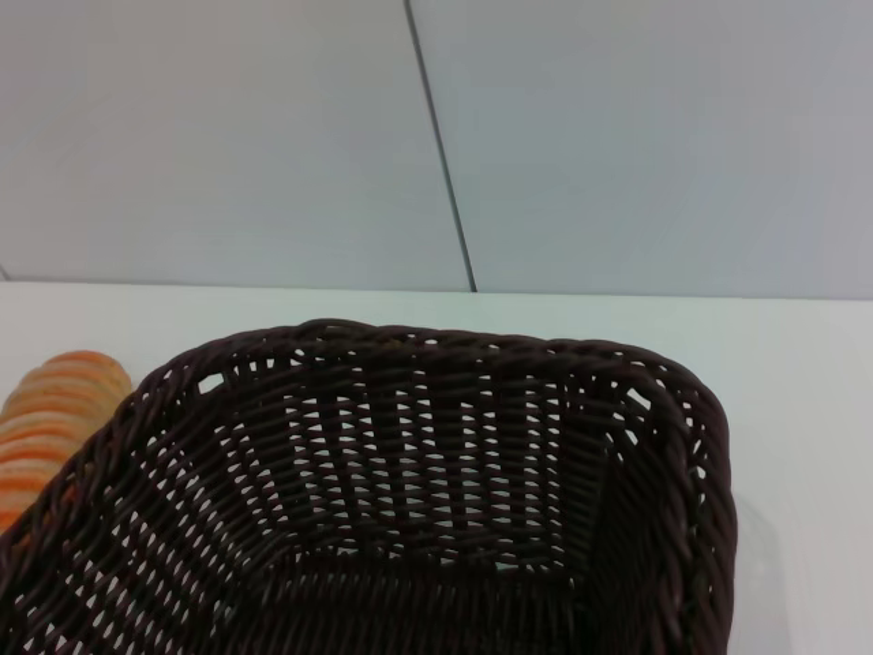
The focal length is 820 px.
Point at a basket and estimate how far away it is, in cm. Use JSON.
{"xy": [319, 485], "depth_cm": 35.7}
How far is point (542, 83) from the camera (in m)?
0.411
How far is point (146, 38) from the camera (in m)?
0.468
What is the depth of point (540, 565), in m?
0.357
